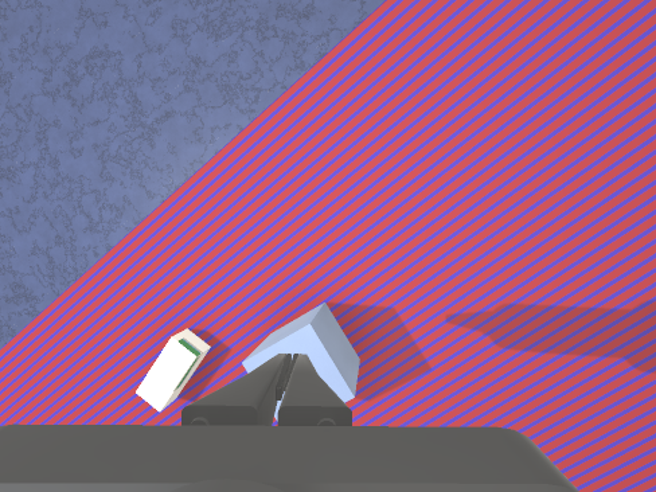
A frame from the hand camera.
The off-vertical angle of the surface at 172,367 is 90°.
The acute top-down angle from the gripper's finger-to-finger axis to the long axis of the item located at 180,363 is 56°.
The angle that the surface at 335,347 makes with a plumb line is 0°.
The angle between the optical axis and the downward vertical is 10°.
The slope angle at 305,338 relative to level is 0°.
